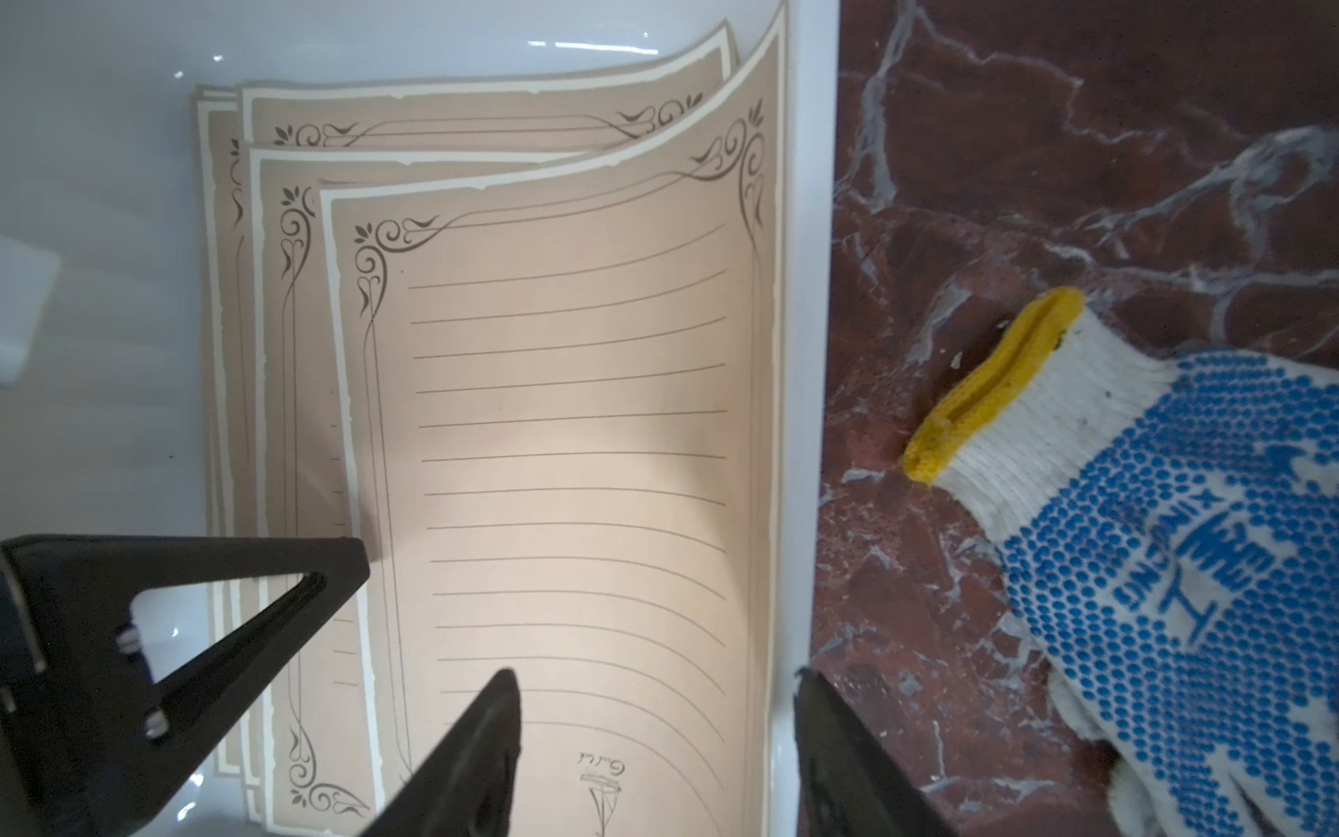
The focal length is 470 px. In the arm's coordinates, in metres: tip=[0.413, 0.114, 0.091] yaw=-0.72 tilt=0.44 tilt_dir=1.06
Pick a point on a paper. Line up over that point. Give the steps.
Paper: at (555, 303)
Spot straight below the gripper: (676, 569)
Error right in the image ≈ -0.044 m
Error up in the image ≈ 0.086 m
Image right, in the arm's axes = (cos(yaw), sin(yaw)) = (cos(-0.72), sin(-0.72)) = (0.752, -0.659)
Image up, in the arm's axes = (-sin(yaw), cos(yaw)) = (0.659, 0.752)
Move = error right · image right + error up · image up = -0.044 · (0.752, -0.659) + 0.086 · (0.659, 0.752) = (0.024, 0.094) m
New position = tip + move = (0.413, 0.114) + (0.024, 0.094) = (0.437, 0.208) m
Distance to move = √(0.024² + 0.094²) = 0.097 m
Lined up before moving (within 0.02 m)? 0.097 ≥ 0.02, so no
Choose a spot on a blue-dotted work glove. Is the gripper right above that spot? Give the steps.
Blue-dotted work glove: at (1146, 480)
Spot straight below the gripper: (676, 569)
Error right in the image ≈ 0.150 m
Error up in the image ≈ 0.033 m
Image right, in the arm's axes = (cos(yaw), sin(yaw)) = (cos(-0.72), sin(-0.72)) = (0.752, -0.659)
Image up, in the arm's axes = (-sin(yaw), cos(yaw)) = (0.659, 0.752)
Move = error right · image right + error up · image up = 0.150 · (0.752, -0.659) + 0.033 · (0.659, 0.752) = (0.135, -0.074) m
New position = tip + move = (0.413, 0.114) + (0.135, -0.074) = (0.548, 0.040) m
Distance to move = √(0.135² + (-0.074)²) = 0.154 m
Lined up (within 0.02 m)? 0.154 ≥ 0.02, so no
